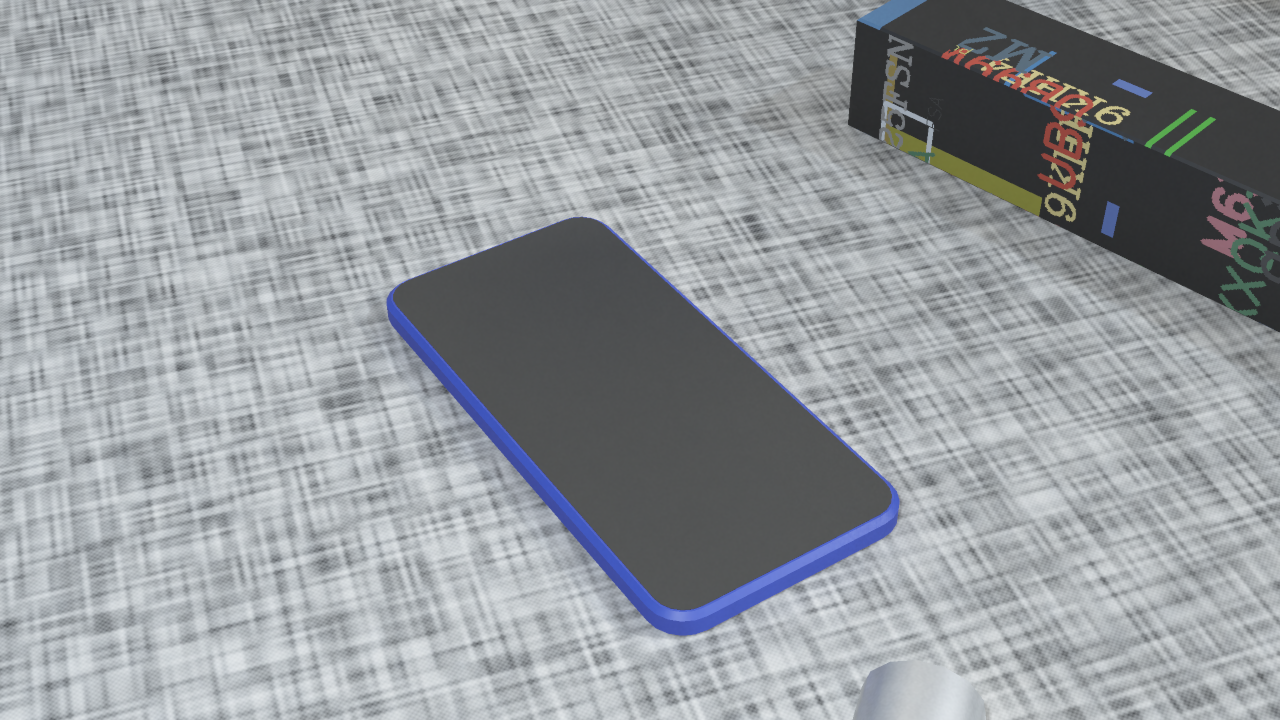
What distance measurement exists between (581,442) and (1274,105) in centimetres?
28.5

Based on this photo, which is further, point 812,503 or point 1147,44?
point 1147,44

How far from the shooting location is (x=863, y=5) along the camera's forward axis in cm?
62.0

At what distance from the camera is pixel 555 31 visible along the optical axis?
0.607 m

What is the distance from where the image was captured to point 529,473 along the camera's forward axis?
0.427 m

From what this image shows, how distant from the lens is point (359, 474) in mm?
435

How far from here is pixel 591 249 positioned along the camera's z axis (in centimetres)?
49.4

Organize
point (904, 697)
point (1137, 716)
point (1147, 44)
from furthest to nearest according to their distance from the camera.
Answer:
point (1147, 44) > point (1137, 716) > point (904, 697)

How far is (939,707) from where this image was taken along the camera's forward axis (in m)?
0.345

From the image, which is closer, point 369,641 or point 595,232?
point 369,641

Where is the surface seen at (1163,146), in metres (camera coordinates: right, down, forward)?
(0.148, -0.060, 0.476)

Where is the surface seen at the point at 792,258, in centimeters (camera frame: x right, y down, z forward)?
(4.6, -3.0, 50.4)

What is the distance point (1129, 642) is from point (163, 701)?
0.727 ft

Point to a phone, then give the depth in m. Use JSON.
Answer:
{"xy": [642, 423], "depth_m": 0.437}

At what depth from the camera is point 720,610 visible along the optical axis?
392 mm

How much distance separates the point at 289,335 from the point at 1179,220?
0.837 feet

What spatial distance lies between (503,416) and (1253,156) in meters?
0.221

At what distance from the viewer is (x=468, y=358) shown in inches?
18.01
